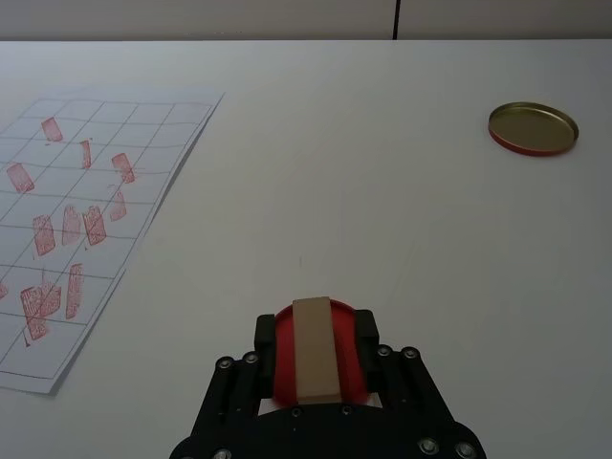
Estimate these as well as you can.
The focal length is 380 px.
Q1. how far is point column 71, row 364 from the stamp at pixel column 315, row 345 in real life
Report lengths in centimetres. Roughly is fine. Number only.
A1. 15

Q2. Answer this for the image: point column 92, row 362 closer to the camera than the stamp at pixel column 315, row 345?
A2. no

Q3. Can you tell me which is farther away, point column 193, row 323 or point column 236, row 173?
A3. point column 236, row 173

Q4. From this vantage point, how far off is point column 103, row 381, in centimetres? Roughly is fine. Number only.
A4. 20

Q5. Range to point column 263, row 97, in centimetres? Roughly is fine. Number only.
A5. 34

